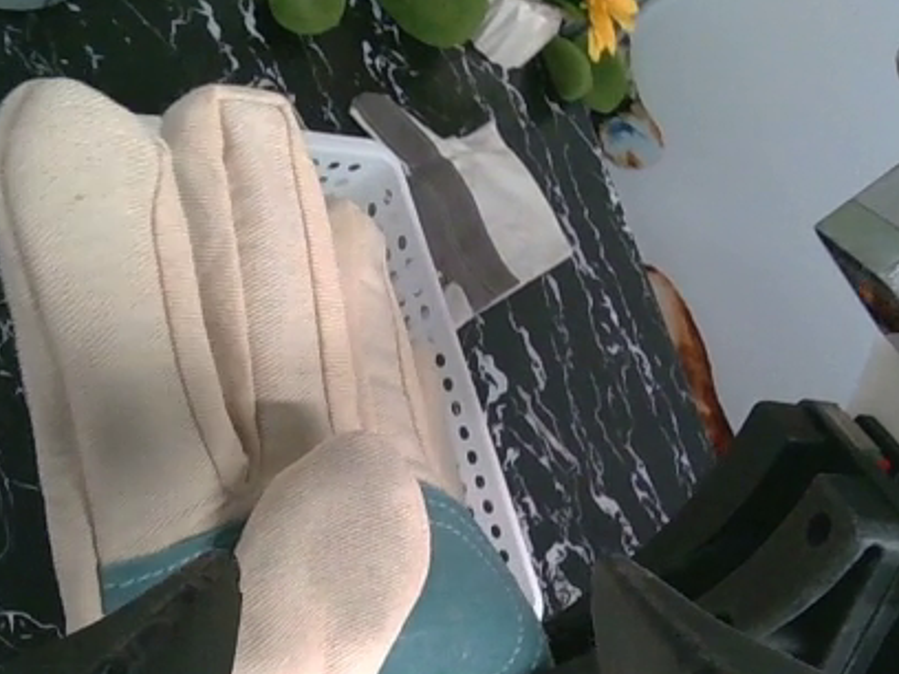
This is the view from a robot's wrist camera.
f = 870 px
Where does the fabric at (219, 366) sit, left or right, with respect to the gripper? Tell me briefly. Answer: Left, that's it.
Would moving the gripper 9 cm in its pointing direction leave it still before the fabric at (219, 366)? Reply YES or NO. Answer: NO.
